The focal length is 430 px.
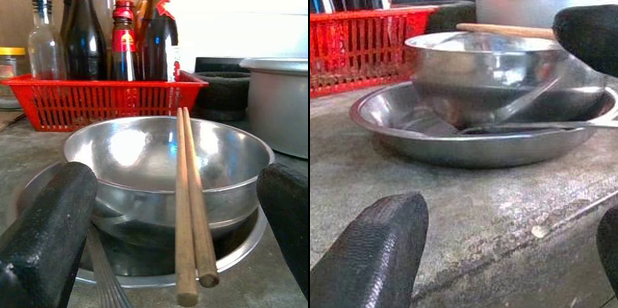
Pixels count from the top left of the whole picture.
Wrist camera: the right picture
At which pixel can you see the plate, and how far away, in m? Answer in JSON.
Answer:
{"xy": [482, 141], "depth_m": 0.222}

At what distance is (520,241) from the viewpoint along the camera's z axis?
0.183 m

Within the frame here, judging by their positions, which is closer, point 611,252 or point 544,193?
point 611,252

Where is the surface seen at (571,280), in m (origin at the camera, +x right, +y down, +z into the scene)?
(0.055, 0.064, 0.210)

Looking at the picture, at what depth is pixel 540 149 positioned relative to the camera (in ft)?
0.782

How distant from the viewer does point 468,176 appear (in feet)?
0.801

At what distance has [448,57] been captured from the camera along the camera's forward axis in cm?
25.4

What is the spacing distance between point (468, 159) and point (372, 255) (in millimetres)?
172

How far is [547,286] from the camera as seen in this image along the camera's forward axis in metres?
0.198

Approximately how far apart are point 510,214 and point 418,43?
0.170 metres

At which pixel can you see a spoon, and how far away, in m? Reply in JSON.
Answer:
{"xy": [607, 124], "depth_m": 0.245}

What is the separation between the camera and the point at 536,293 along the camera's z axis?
0.637 ft

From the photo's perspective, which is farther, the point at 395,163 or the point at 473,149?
the point at 395,163

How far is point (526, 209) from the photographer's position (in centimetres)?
20.5

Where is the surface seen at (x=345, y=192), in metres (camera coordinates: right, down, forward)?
(-0.064, 0.021, 0.233)

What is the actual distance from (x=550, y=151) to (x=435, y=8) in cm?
31.0

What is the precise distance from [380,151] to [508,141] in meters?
0.104

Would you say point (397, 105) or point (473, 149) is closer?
point (473, 149)

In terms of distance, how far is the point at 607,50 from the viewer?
0.190 metres
